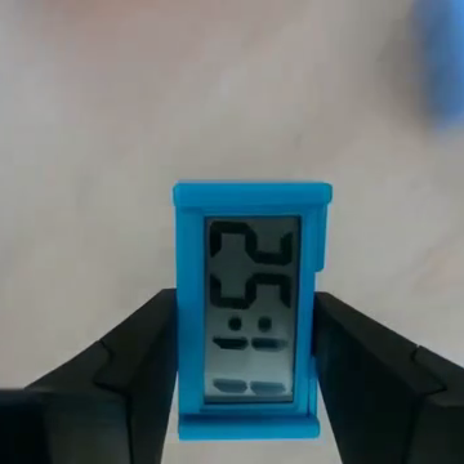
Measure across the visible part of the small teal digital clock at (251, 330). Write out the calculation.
True span ≈ 6.0 cm
Edges: (251, 183), (251, 440)
Span in the image = 440 - 183 = 257 px
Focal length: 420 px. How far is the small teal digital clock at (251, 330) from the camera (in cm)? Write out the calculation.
Depth = focal length · true span / span in the image = 420 · 6.0 / 257 = 9.8 cm
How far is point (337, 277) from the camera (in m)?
0.15
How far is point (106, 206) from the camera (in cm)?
15.1
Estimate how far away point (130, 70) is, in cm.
14.9
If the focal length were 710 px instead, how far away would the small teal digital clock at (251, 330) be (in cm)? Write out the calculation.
Depth = focal length · true span / span in the image = 710 · 6.0 / 257 = 16.6 cm
